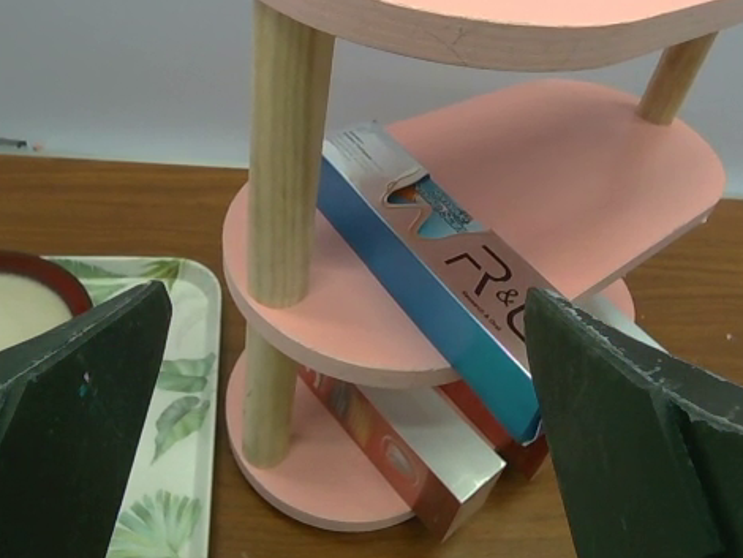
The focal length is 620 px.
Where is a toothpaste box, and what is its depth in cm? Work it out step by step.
Location: (454, 275)
Endpoints: (405, 310), (494, 234)
Span in pixels = sqrt((494 - 405)**2 + (310 - 234)**2) = 117 px
Real span ~ 5.7 cm
Depth = focal length * real span / span in pixels = 620 * 5.7 / 117 = 30.2 cm
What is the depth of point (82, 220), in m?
0.589
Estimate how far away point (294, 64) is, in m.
0.217
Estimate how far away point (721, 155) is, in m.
0.789
